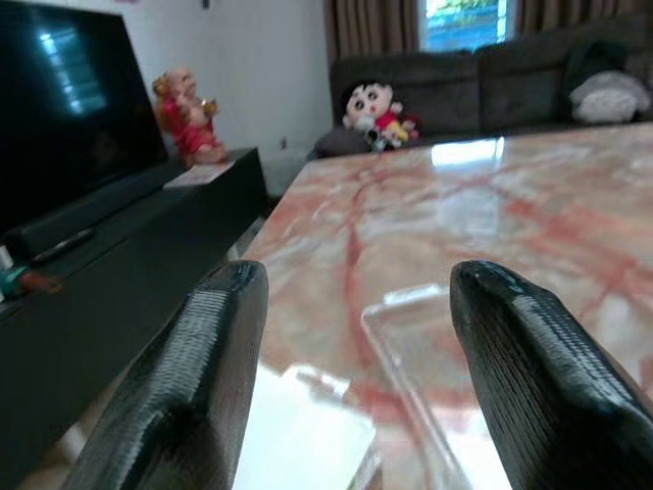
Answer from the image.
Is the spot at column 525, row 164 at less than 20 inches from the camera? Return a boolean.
False
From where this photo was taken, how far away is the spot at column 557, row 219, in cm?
~48.6 centimeters
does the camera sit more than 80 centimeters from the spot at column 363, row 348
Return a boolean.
False
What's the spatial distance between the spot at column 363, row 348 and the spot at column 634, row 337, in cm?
~19.7 centimeters
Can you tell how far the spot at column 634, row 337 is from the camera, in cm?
~29.6 centimeters
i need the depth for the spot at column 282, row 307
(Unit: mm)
~401 millimeters
